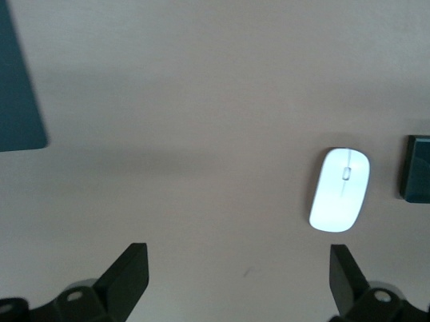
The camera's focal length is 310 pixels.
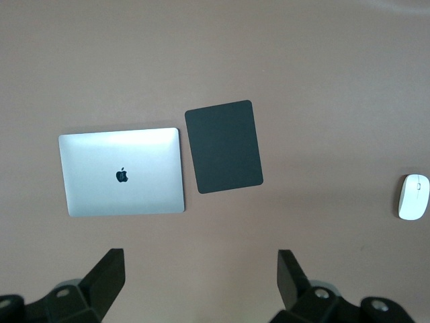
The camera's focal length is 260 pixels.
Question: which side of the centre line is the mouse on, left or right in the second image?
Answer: right

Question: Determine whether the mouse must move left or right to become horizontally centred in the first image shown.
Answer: left

